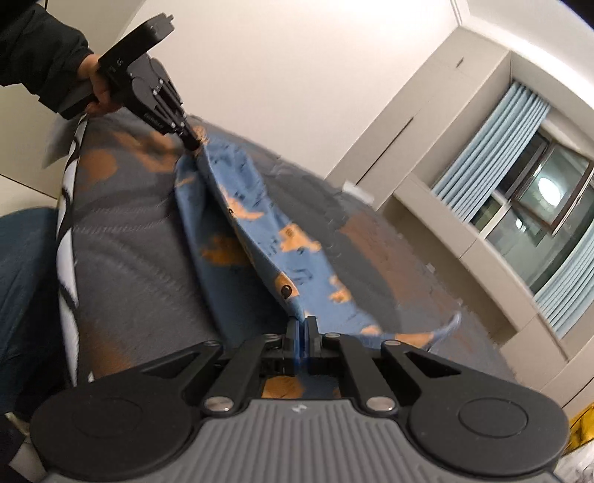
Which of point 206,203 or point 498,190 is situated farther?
point 498,190

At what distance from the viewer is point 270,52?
1.247m

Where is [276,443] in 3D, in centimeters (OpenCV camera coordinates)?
(-0.5, 3.7, 4.7)

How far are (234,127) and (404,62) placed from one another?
1466mm

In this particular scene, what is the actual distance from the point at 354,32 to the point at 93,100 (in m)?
1.819

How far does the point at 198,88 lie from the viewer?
1220 millimetres

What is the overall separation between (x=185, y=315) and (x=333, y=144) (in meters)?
2.113

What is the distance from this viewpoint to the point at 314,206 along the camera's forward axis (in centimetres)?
64.2

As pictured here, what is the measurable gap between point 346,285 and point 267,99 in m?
1.509

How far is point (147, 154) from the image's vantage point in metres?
0.290

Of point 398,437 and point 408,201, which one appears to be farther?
point 408,201

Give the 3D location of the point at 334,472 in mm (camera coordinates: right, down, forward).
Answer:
(6, 40, 40)

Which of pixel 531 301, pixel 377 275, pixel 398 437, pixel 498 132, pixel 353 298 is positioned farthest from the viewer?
pixel 498 132

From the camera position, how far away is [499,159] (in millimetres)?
1785

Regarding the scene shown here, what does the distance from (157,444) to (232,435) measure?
1.7 centimetres

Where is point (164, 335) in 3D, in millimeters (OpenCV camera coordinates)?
(-84, 46, 149)

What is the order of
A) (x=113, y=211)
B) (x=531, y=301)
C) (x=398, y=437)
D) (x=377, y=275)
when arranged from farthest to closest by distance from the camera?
(x=531, y=301)
(x=377, y=275)
(x=113, y=211)
(x=398, y=437)

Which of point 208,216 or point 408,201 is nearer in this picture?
point 208,216

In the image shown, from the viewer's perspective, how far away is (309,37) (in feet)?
4.136

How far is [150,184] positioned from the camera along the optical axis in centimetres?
25.2

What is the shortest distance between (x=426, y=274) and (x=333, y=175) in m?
1.426

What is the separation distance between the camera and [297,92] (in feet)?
5.067

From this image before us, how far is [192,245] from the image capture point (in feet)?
0.729
